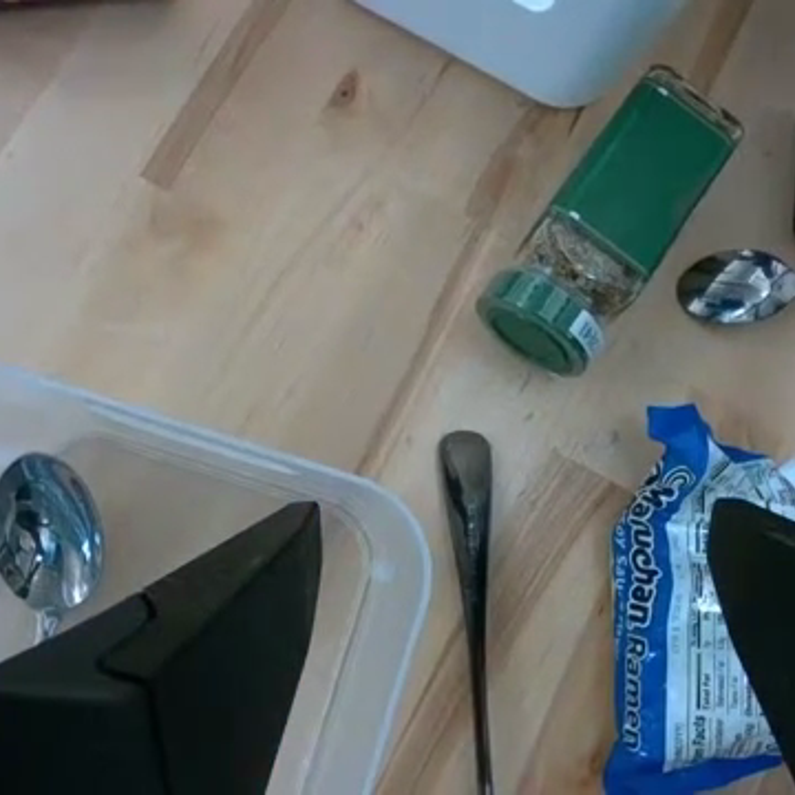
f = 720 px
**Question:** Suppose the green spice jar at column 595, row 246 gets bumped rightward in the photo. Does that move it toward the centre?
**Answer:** no

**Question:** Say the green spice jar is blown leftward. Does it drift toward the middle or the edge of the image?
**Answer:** the middle

